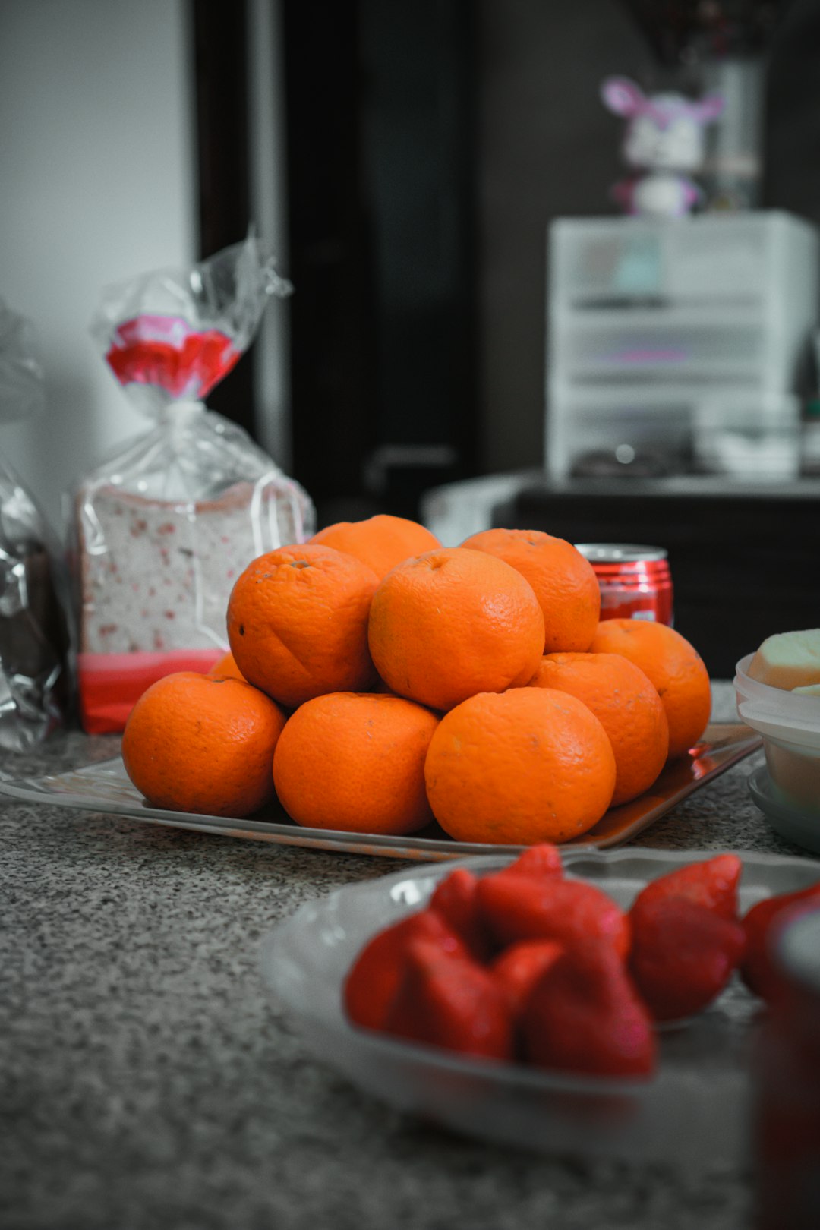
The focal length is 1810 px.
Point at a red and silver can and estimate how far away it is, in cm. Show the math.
Pixel: (631, 581)
Edge pixels: (577, 543), (671, 616)
Size in pixels = √((671 − 577)² + (616 − 543)²) = 119 px
Real size ≈ 6.7 cm
Distance = focal length × real size / size in pixels = 1810 × 6.7 / 119 = 101.9 cm
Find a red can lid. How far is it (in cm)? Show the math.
Pixel: (619, 553)
Edge pixels: (575, 549), (665, 555)
Size in pixels = √((665 − 575)² + (555 − 549)²) = 90 px
Real size ≈ 5.1 cm
Distance = focal length × real size / size in pixels = 1810 × 5.1 / 90 = 102.6 cm
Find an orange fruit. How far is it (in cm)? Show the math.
Pixel: (520, 769)
Edge pixels: (424, 774), (613, 759)
Size in pixels = √((613 − 424)² + (774 − 759)²) = 190 px
Real size ≈ 8.4 cm
Distance = focal length × real size / size in pixels = 1810 × 8.4 / 190 = 80.0 cm
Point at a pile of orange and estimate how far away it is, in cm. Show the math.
Pixel: (423, 692)
Edge pixels: (138, 702), (708, 682)
Size in pixels = √((708 − 138)² + (702 − 682)²) = 570 px
Real size ≈ 26.9 cm
Distance = focal length × real size / size in pixels = 1810 × 26.9 / 570 = 85.4 cm
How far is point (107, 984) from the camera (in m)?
0.73
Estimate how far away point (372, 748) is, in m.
0.83
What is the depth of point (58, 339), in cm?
127.0
